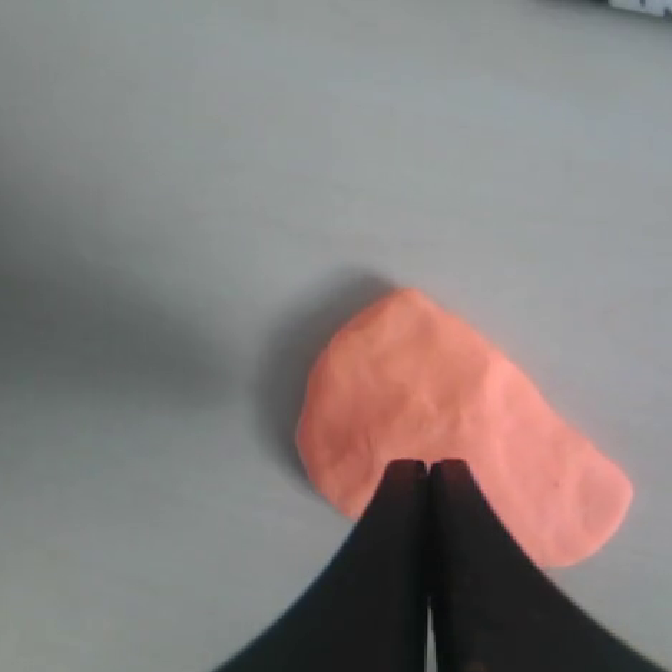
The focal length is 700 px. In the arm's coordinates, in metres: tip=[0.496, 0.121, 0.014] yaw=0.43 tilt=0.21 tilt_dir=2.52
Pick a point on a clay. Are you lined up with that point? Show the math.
Clay: at (406, 383)
Where the gripper would land: (440, 458)
Offset right in the picture ≈ -0.008 m
Offset up in the picture ≈ 0.015 m
Picture right, in the arm's axes = (cos(yaw), sin(yaw)) = (cos(0.43), sin(0.43)) = (0.909, 0.417)
Picture up, in the arm's axes = (-sin(yaw), cos(yaw)) = (-0.417, 0.909)
Move = offset right × picture right + offset up × picture up = -0.008 × (0.909, 0.417) + 0.015 × (-0.417, 0.909) = (-0.014, 0.010) m
Target = tip + move = (0.496, 0.121) + (-0.014, 0.010) = (0.482, 0.131) m
Distance to move = √((-0.014)² + 0.010²) = 0.017 m
Lined up (within 0.02 m)? 0.017 < 0.02, so yes
